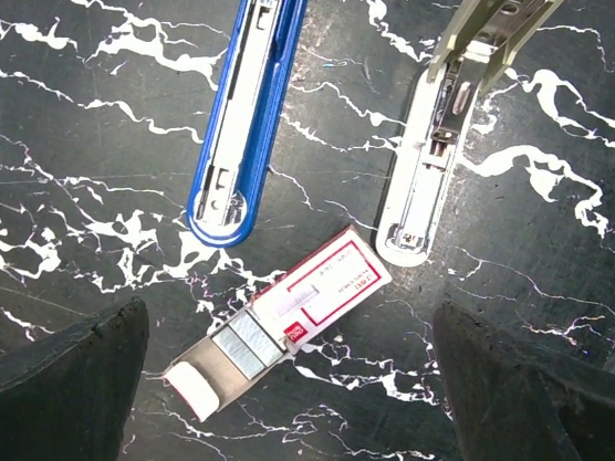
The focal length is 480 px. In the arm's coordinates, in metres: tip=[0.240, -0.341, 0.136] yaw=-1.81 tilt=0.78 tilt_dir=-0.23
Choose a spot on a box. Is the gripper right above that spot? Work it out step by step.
Box: at (287, 314)
Where the gripper would land: (293, 265)
Offset right in the image ≈ -0.003 m
Offset up in the image ≈ -0.024 m
Image right, in the arm's axes = (cos(yaw), sin(yaw)) = (cos(-1.81), sin(-1.81)) = (-0.237, -0.972)
Image up, in the arm's axes = (-sin(yaw), cos(yaw)) = (0.972, -0.237)
Move = offset right × image right + offset up × image up = -0.003 × (-0.237, -0.972) + (-0.024) × (0.972, -0.237) = (-0.023, 0.009) m
Target = tip + move = (0.240, -0.341) + (-0.023, 0.009) = (0.217, -0.332) m
Length of the move = √((-0.023)² + 0.009²) = 0.025 m
Lined up (within 0.02 m)? 0.025 ≥ 0.02, so no
